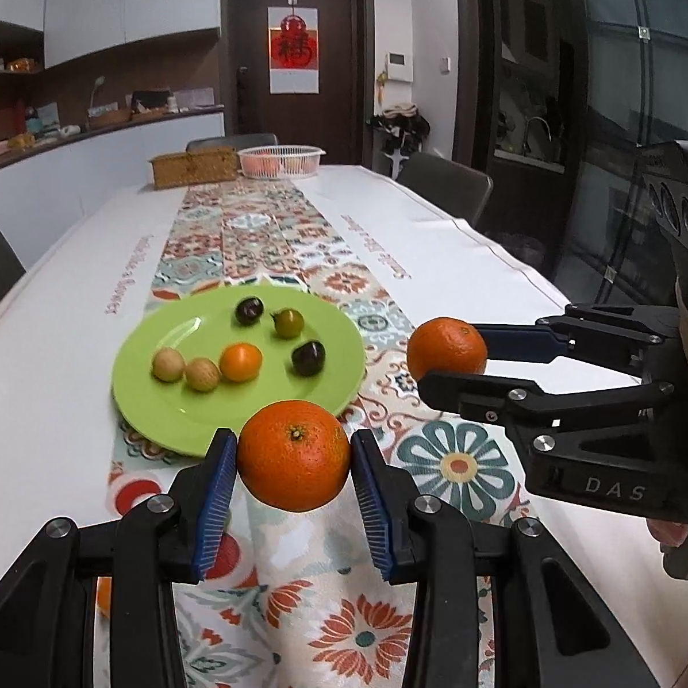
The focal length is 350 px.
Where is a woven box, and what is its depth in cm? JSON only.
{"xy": [206, 166], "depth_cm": 92.7}
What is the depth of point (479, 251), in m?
0.544
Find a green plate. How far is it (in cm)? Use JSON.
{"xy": [180, 418], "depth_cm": 25.5}
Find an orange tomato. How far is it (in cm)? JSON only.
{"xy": [241, 360], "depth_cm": 28.0}
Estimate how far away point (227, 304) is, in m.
0.373
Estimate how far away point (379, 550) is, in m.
0.074
